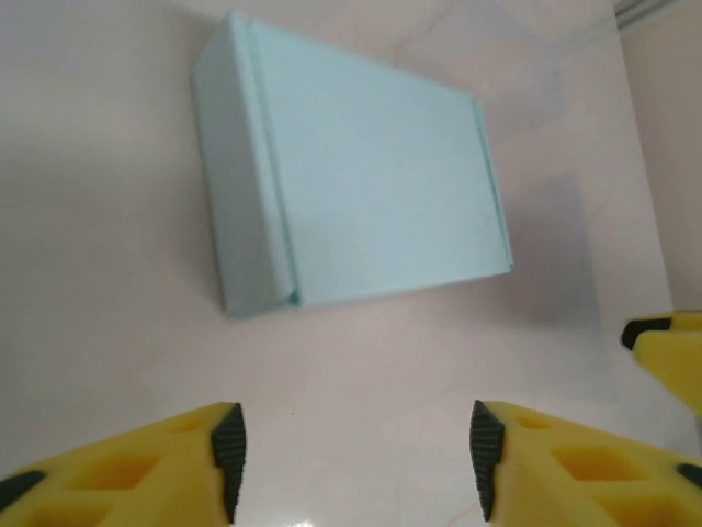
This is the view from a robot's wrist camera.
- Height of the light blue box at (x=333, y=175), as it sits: 4.2 cm
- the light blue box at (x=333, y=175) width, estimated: 10.0 cm
